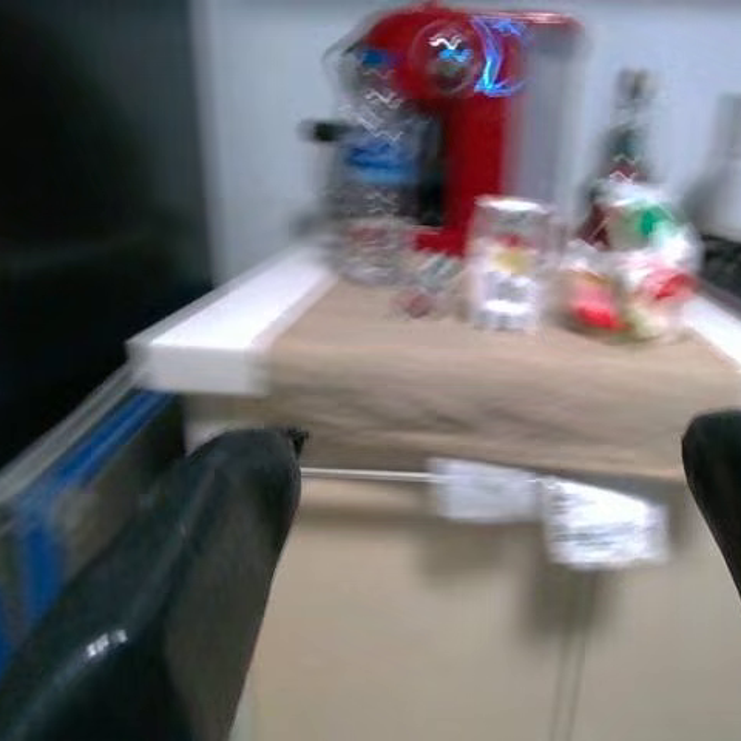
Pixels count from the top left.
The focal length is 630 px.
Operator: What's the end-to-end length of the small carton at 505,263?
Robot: My estimate is 10.4 centimetres.
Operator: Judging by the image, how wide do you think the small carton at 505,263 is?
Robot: roughly 6.5 centimetres
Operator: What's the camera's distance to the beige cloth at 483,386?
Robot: 43.7 centimetres.
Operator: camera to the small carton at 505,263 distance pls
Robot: I'd say 48.5 centimetres.
